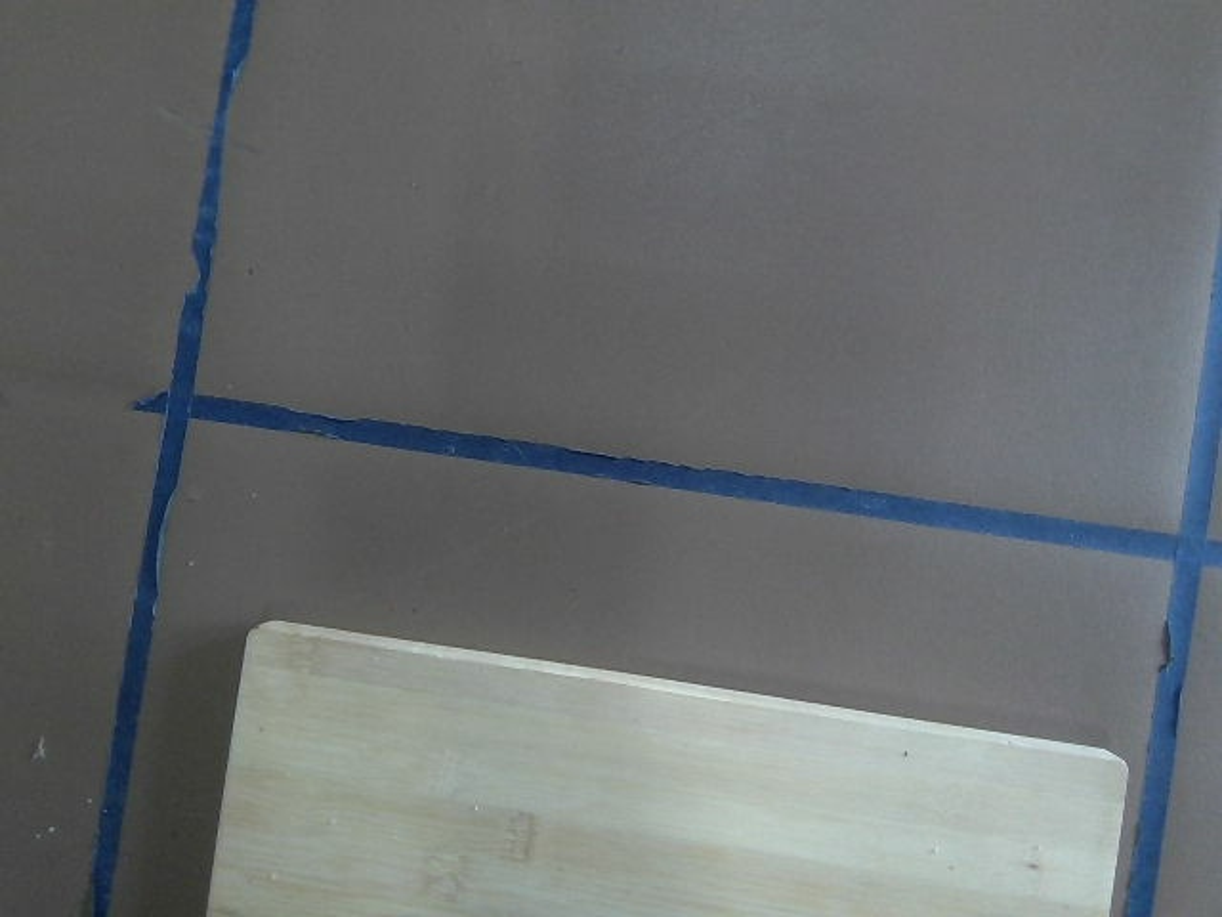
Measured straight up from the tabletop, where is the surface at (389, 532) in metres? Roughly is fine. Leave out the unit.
0.00

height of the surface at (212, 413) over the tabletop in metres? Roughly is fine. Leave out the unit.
0.00

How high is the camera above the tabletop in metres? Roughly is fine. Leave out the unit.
0.35

